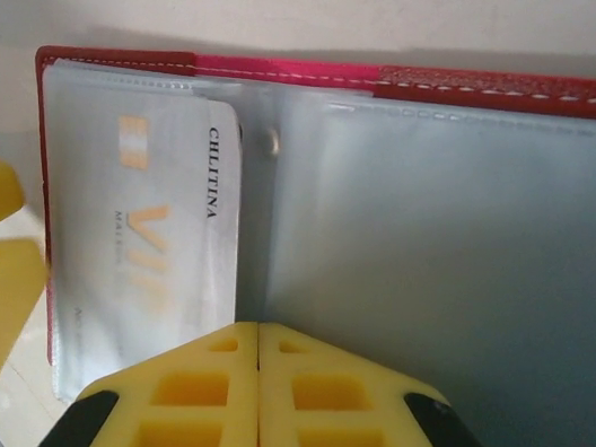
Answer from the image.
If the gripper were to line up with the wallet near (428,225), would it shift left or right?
Compared with the jaws, the wallet near (428,225) is off to the right.
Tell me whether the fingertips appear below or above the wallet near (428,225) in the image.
In the image, the fingertips are below the wallet near (428,225).
